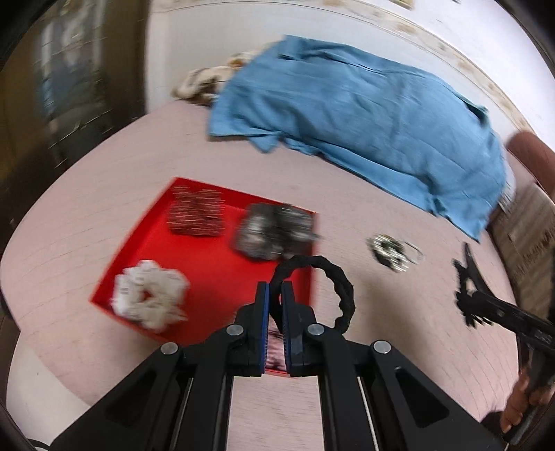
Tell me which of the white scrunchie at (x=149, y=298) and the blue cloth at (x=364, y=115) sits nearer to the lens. It looks like the white scrunchie is nearer.
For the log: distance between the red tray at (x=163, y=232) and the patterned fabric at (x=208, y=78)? I'd say 57.4 centimeters.
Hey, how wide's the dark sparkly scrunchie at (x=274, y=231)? 10.0 centimeters or so.
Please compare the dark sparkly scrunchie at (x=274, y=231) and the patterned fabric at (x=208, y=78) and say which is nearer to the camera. That would be the dark sparkly scrunchie.
